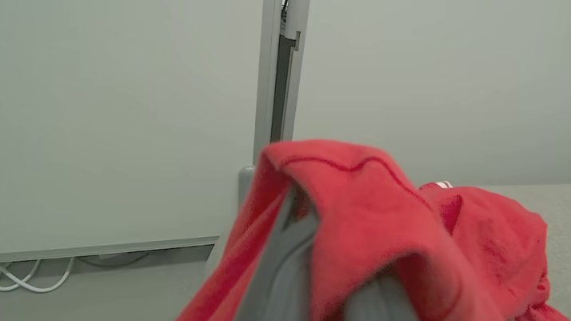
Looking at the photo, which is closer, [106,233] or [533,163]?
[106,233]

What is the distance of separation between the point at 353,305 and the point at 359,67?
27.45 inches

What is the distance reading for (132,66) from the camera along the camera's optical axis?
64.4 centimetres

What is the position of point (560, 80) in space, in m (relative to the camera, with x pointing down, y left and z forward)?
(-0.186, -0.636, 0.831)

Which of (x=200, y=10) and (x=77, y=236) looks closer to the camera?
(x=200, y=10)

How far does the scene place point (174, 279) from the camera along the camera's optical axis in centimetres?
83.4

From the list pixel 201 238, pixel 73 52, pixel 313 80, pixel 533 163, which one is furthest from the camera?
pixel 533 163

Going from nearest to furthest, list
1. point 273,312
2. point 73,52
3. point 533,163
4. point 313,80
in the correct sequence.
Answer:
point 273,312 < point 73,52 < point 313,80 < point 533,163

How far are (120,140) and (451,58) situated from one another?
0.637 meters

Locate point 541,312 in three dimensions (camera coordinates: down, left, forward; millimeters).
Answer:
(117, -194, 277)

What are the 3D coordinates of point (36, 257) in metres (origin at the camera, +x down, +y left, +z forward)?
(0.179, 0.458, 0.767)

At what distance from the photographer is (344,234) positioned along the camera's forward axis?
0.237 feet

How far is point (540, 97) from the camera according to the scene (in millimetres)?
841

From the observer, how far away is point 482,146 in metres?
0.875

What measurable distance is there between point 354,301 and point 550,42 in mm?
948

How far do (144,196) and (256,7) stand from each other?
1.305ft

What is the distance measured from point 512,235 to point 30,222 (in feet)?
2.538

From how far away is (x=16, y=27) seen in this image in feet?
1.925

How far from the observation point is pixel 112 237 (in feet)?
2.567

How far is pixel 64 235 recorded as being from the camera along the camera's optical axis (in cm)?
75.9

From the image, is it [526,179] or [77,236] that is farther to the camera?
[526,179]

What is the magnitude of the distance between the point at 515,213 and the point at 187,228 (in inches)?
26.30

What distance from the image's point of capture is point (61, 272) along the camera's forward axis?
0.825m
